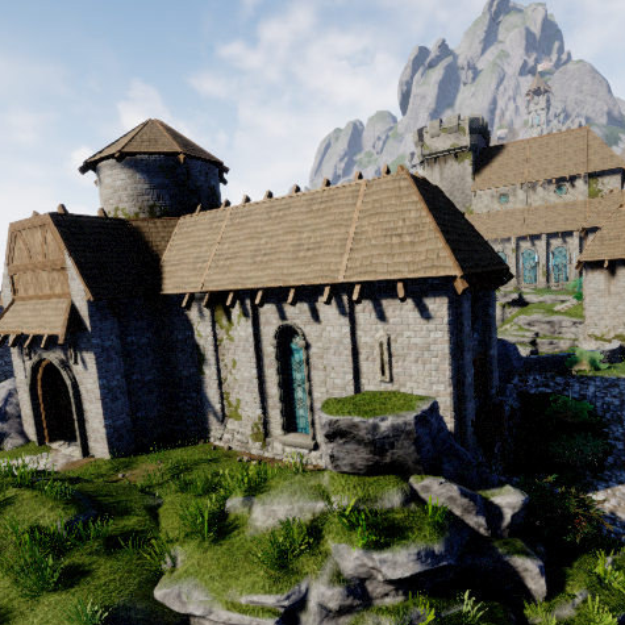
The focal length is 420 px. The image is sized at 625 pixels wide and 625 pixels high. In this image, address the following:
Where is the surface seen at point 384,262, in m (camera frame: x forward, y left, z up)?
(11.81, -2.08, 1.40)

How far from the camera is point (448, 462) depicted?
32.8ft

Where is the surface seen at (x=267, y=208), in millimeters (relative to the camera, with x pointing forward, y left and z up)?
(15862, 1591, 3816)

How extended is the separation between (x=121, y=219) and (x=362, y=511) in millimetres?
15364

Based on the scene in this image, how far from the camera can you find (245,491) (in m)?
9.87

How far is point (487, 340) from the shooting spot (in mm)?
14825

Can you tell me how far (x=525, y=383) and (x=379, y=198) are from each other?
13.3 m

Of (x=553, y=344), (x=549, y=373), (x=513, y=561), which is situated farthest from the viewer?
(x=553, y=344)

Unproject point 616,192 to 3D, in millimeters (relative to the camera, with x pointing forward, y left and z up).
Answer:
(38047, -28794, 11308)

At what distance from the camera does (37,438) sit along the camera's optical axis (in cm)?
1836

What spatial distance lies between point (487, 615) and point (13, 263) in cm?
2021

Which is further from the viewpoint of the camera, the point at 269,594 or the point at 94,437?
the point at 94,437

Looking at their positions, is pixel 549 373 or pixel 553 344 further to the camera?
pixel 553 344

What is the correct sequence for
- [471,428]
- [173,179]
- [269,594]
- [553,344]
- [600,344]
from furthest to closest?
[553,344], [600,344], [173,179], [471,428], [269,594]

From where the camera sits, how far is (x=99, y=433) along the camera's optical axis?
52.3 ft

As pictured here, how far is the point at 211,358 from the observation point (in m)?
16.3

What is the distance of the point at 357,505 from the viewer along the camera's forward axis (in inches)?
348

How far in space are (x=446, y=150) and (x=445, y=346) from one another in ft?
151

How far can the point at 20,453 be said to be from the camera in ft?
59.0

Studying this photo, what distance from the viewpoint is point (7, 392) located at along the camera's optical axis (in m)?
20.5

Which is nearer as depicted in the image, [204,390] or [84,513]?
[84,513]

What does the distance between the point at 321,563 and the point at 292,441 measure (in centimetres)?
669

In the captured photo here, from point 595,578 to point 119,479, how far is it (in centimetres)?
1379
